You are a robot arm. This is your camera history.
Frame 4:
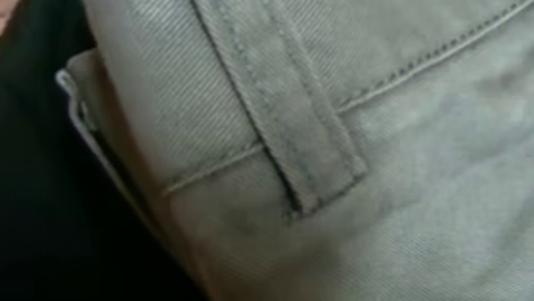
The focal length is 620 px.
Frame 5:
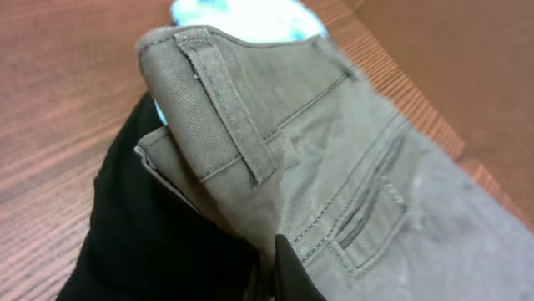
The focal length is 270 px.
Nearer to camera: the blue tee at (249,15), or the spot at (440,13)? The blue tee at (249,15).
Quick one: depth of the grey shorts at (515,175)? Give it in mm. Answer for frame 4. 109mm.
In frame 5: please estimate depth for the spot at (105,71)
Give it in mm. 177mm.
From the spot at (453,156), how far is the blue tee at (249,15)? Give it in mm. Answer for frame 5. 264mm.
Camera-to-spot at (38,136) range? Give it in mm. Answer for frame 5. 148mm.
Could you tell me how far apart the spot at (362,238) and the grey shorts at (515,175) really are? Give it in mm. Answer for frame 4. 36mm.
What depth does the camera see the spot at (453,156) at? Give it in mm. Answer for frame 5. 300mm.
